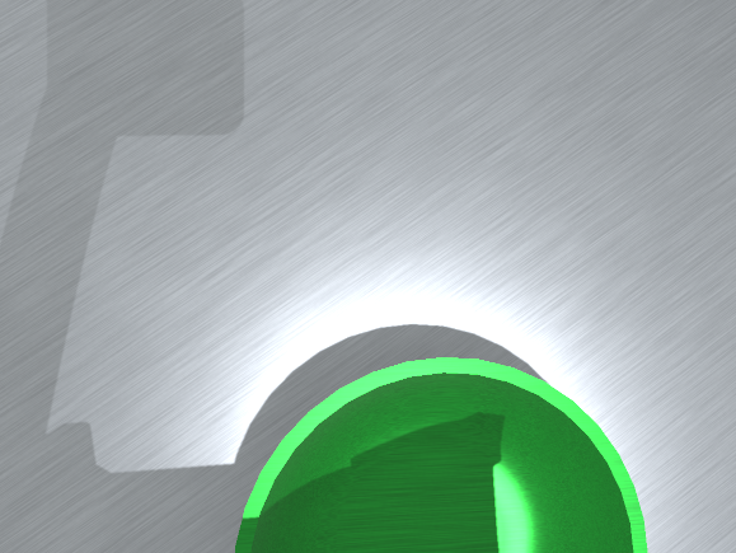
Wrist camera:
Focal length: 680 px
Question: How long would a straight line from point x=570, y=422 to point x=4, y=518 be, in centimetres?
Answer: Approximately 11.9 cm

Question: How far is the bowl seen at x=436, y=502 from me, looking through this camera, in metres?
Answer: Approximately 0.148 m

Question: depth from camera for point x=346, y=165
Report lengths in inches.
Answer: Approximately 6.0 in

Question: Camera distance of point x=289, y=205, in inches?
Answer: Approximately 6.0 in

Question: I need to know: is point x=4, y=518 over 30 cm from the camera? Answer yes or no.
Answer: No

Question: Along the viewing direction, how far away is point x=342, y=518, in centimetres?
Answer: Approximately 14.7 cm

